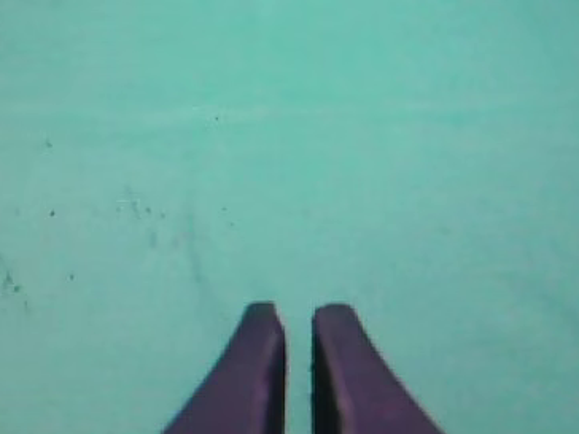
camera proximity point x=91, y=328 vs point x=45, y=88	Point x=91, y=328
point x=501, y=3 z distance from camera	46 cm
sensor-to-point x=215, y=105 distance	41 cm
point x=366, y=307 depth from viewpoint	30 cm
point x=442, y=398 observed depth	27 cm
